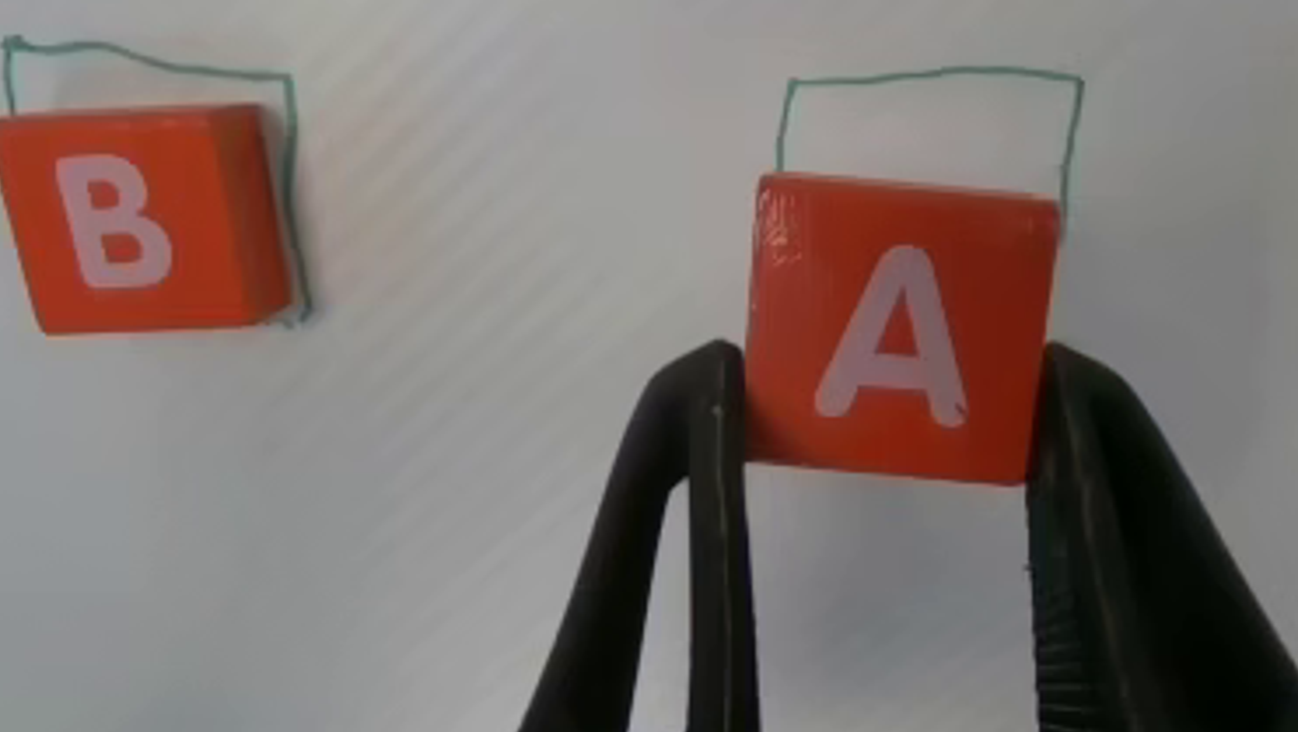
Measured across, the block at pixel (897, 295) comes to 29 mm.
